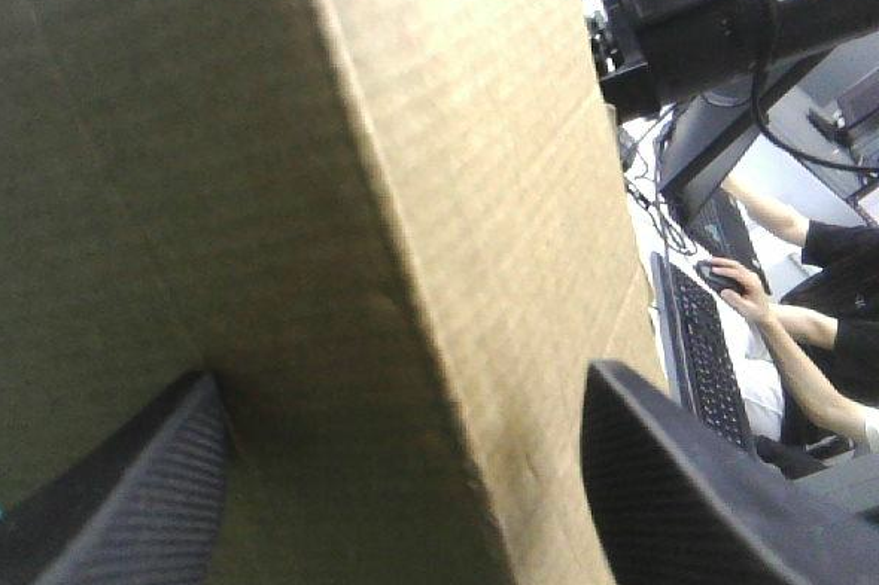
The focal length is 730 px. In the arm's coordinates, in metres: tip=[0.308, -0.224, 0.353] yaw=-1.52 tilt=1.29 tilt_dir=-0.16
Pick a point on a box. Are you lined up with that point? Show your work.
Box: at (288, 151)
Going straight down, the gripper lands at: (406, 420)
Offset right in the image ≈ -0.039 m
Offset up in the image ≈ 0.008 m
Image right, in the arm's axes = (cos(yaw), sin(yaw)) = (cos(-1.52), sin(-1.52)) = (0.051, -0.999)
Image up, in the arm's axes = (-sin(yaw), cos(yaw)) = (0.999, 0.051)
Move = offset right × image right + offset up × image up = -0.039 × (0.051, -0.999) + 0.008 × (0.999, 0.051) = (0.006, 0.039) m
New position = tip + move = (0.308, -0.224) + (0.006, 0.039) = (0.314, -0.185) m
Length of the move = √(0.006² + 0.039²) = 0.039 m
Lined up (within 0.02 m)? 0.039 ≥ 0.02, so no
